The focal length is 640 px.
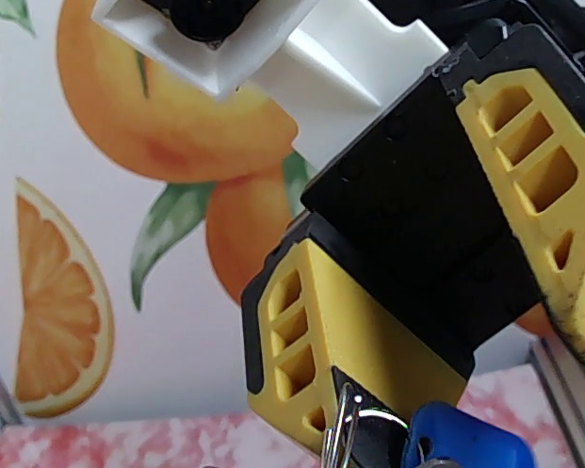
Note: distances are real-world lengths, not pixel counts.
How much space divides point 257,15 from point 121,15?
0.103 feet

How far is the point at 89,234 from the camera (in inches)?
28.32

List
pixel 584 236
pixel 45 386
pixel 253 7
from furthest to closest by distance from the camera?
pixel 45 386
pixel 253 7
pixel 584 236

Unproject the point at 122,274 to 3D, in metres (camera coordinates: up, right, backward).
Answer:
(-0.049, -0.201, -0.737)

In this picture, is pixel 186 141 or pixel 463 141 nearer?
pixel 463 141

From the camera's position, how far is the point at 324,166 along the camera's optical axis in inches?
7.29

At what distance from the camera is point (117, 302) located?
2.471 ft

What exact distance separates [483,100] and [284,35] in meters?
0.05

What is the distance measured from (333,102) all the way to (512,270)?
69 mm

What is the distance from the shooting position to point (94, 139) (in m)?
0.67

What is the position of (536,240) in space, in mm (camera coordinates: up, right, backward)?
(-2, 43, -108)

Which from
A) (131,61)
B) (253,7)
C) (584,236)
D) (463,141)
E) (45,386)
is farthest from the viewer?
(45,386)

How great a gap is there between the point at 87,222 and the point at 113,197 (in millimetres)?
49

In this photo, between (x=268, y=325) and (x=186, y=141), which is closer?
(x=268, y=325)

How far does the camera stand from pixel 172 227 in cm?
70.8

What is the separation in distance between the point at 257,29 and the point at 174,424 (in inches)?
26.85

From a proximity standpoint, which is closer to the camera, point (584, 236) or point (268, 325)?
point (584, 236)

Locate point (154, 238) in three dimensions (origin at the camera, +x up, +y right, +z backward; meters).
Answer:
(-0.006, -0.156, -0.716)

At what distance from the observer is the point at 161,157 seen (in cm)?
67.7

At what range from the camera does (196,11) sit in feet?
0.44

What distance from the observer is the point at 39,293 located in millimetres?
758

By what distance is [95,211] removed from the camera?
70.8 cm

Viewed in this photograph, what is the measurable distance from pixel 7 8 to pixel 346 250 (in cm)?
61.1
